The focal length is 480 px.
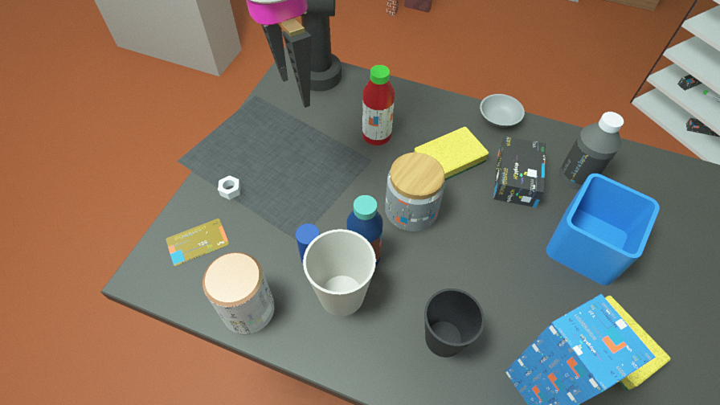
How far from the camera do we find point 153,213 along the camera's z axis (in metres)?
1.861

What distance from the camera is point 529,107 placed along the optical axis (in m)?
2.190

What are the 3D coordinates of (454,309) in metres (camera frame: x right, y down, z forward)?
(0.127, 0.144, 0.641)

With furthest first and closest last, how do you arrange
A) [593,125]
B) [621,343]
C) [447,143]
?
[447,143]
[593,125]
[621,343]

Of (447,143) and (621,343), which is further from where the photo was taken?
(447,143)

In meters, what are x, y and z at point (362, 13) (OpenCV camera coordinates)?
(0.015, -1.020, 2.580)

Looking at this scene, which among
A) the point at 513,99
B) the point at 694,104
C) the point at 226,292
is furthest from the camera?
the point at 694,104

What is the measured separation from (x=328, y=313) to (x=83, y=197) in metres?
1.622

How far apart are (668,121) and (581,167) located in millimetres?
1721

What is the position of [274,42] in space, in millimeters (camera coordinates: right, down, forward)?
(-102, -191, 573)

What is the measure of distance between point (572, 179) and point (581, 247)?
0.521ft

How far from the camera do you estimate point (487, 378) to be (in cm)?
63.1

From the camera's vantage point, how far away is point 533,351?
1.780 feet

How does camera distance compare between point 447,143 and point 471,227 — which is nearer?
point 471,227

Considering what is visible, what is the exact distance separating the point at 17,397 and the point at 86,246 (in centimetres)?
53.3

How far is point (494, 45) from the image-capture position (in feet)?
7.987

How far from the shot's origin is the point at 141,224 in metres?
1.832

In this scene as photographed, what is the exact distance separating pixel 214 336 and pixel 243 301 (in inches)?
4.85

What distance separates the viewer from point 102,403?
147.2 cm

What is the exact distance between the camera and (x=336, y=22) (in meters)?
2.537

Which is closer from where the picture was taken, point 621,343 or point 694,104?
point 621,343

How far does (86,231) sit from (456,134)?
1.569 metres

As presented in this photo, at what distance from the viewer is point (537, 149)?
794mm
